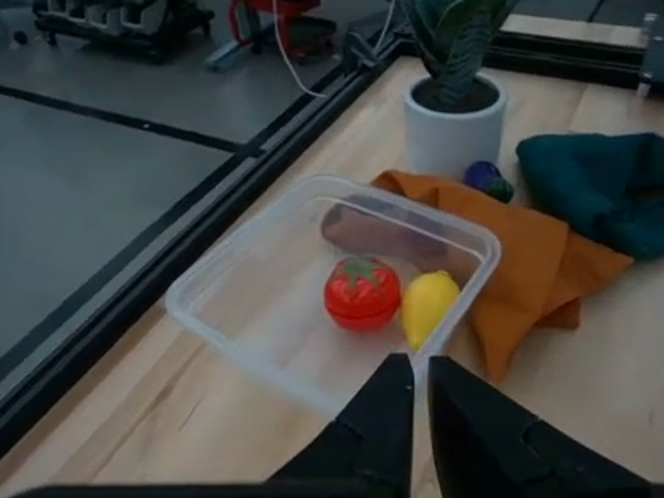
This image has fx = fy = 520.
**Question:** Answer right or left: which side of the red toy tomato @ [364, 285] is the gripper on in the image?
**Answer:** Right

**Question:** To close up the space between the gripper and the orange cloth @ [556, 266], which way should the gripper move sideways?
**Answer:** Right

